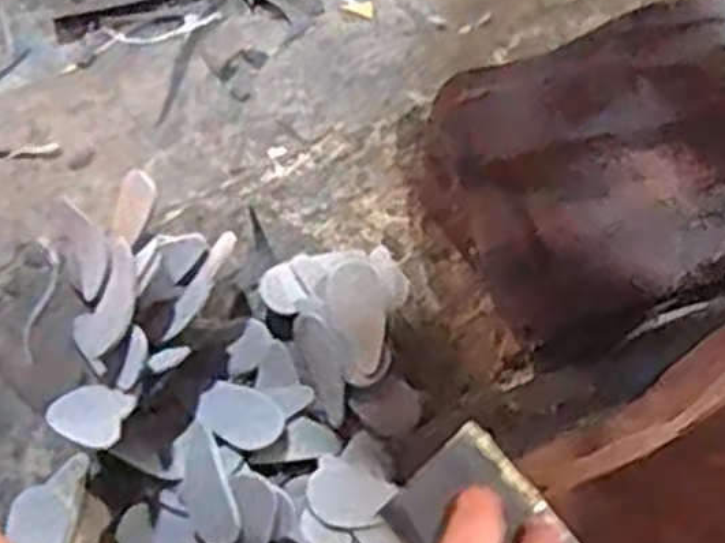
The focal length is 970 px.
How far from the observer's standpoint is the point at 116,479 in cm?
59.9

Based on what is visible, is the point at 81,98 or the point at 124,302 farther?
the point at 81,98

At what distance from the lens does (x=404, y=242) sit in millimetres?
654

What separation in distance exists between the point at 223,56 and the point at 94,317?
0.758ft

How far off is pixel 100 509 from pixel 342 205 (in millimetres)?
236

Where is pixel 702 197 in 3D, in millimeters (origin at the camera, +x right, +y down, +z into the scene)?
(227, -49, 629)

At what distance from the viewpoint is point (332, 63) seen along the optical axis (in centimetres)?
70.5

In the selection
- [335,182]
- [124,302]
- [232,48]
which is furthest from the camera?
[232,48]

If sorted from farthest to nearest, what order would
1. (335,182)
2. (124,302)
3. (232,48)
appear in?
(232,48), (335,182), (124,302)

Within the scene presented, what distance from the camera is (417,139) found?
0.661 meters

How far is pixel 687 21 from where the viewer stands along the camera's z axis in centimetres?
65.4

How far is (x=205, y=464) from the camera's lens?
0.588 metres

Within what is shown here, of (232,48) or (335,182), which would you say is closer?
(335,182)

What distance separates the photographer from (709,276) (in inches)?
24.43

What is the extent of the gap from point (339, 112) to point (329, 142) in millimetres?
25

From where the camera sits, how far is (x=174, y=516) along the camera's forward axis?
58.9 centimetres

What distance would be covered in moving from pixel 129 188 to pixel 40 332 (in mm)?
111

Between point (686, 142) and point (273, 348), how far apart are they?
30.4cm

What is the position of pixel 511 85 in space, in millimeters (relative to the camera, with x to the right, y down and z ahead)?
(99, -125, 639)

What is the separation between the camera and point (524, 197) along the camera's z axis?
2.065ft

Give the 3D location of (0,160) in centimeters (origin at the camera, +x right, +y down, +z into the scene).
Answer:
(-24.4, -7.7, 69.3)

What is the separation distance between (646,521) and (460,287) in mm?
239

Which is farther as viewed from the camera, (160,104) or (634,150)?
(160,104)
